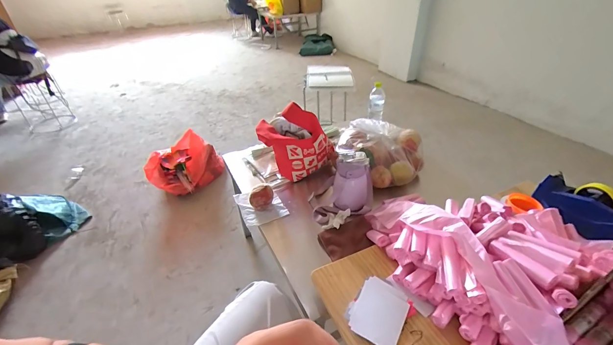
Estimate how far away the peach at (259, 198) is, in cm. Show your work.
Edge pixels: (261, 183), (261, 210)
Real size ≈ 8.6 cm
Size in the image = 210 - 183 = 27 px
Focal length ≈ 290 px
Distance from the camera = focal length × real size / size in the image = 290 × 8.6 / 27 = 92.4 cm
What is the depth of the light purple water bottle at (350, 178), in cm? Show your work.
Edge pixels: (352, 151), (352, 213)
Real size ≈ 19.1 cm
Size in the image = 213 - 151 = 62 px
Distance from the camera = focal length × real size / size in the image = 290 × 19.1 / 62 = 89.3 cm
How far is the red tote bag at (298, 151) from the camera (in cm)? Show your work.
Edge pixels: (282, 110), (318, 169)
Real size ≈ 24.6 cm
Size in the image = √((318 - 282)² + (169 - 110)²) = 69 px
Distance from the camera = focal length × real size / size in the image = 290 × 24.6 / 69 = 103.4 cm
